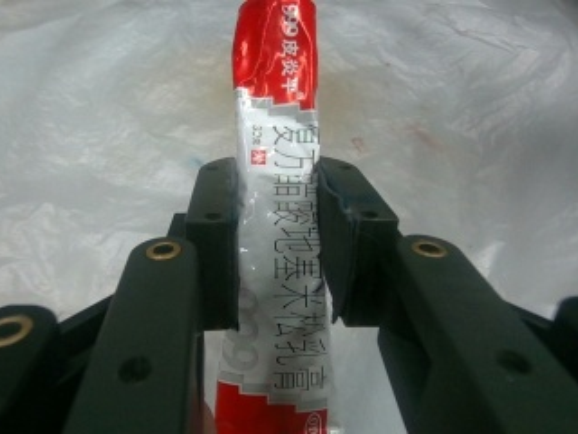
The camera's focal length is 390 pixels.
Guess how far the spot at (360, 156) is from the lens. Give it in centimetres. It's about 25.5 centimetres away.
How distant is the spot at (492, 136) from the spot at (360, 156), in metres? The distance is about 0.096 metres.
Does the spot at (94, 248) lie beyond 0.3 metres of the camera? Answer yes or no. no
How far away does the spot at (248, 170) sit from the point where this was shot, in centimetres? Around 9.7 centimetres.
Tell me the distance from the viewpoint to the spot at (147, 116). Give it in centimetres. Approximately 26.1 centimetres.
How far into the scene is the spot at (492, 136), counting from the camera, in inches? Its depth is about 10.9 inches.
